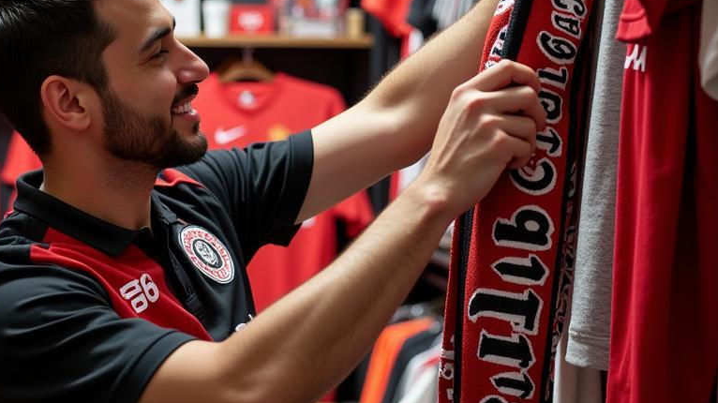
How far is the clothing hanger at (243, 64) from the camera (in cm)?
370.1
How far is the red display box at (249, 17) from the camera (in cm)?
370.9
